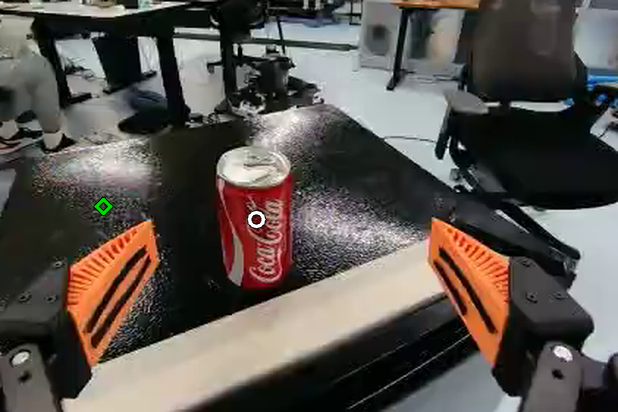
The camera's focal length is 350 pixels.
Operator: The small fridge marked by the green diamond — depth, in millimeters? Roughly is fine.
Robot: Roughly 374 mm from the viewpoint.
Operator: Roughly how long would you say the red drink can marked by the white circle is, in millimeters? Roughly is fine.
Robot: Best guess, 117 mm.
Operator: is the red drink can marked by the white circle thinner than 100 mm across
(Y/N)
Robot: Y
